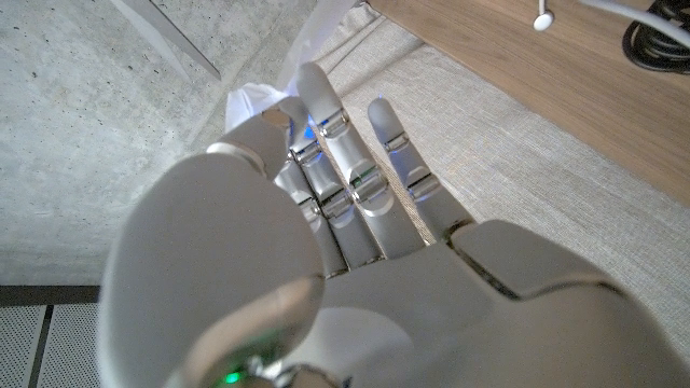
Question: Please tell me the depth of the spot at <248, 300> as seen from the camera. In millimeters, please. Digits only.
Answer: 42

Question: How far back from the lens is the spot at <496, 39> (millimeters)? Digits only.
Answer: 377

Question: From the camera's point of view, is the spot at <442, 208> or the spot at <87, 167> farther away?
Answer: spot at <87, 167>

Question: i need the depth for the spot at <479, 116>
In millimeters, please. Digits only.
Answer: 478

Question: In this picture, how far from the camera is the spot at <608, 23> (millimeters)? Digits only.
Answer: 232

